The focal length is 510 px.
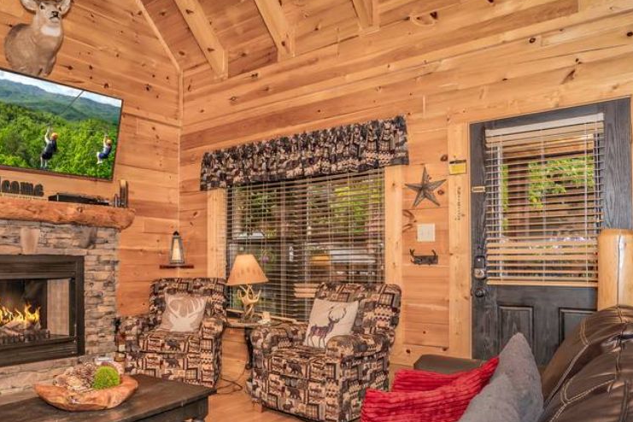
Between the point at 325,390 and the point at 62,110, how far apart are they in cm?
340

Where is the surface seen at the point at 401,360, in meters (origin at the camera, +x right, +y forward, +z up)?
(0.68, 4.26, -1.23)

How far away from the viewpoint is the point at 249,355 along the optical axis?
472cm

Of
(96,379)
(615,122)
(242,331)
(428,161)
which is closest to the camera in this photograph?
(96,379)

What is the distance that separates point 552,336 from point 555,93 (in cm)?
166

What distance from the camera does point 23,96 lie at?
424 cm

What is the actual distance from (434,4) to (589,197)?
191 cm

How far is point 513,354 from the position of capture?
139cm

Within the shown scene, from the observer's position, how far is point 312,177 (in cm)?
491

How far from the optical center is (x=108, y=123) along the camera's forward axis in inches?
194

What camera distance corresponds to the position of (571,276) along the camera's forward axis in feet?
11.9

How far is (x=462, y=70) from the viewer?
4195mm

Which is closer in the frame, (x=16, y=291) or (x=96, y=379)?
(x=96, y=379)

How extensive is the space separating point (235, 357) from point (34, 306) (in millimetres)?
2008

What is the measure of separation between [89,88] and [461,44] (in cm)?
343

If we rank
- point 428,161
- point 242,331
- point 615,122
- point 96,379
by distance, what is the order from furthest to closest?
point 242,331 → point 428,161 → point 615,122 → point 96,379

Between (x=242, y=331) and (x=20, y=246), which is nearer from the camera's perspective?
(x=20, y=246)

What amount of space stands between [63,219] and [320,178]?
2.37 metres

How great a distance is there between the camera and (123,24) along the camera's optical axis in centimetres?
535

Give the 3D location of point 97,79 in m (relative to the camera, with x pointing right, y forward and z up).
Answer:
(-2.21, 5.03, 1.32)

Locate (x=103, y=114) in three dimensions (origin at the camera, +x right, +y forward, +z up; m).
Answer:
(-2.09, 4.88, 0.94)

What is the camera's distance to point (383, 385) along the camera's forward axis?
153 inches

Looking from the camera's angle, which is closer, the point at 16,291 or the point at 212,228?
the point at 16,291
